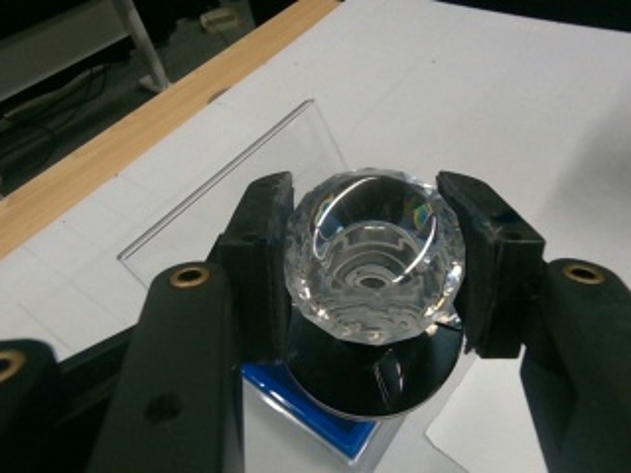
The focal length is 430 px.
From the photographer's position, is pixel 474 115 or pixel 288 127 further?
pixel 474 115

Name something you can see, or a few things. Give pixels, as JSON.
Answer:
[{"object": "stamp", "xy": [373, 261]}]

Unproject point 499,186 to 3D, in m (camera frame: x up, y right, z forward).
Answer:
(0.037, 0.137, 0.309)

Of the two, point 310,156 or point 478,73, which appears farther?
point 478,73

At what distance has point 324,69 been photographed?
442 millimetres

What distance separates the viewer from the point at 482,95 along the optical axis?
1.244 feet

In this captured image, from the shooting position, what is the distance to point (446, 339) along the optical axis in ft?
0.349

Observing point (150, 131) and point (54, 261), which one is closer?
point (54, 261)

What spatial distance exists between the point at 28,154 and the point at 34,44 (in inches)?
15.42

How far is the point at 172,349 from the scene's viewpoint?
6.2cm

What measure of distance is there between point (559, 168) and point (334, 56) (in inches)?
10.30

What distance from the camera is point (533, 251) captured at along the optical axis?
0.076 metres

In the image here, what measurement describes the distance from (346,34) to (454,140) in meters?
0.218

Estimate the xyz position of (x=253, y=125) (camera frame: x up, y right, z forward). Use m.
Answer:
(0.102, -0.056, 0.397)

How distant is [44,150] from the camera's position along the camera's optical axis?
1614mm

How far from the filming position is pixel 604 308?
0.211ft

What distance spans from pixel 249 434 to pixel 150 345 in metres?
0.184

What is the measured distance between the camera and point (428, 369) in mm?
105
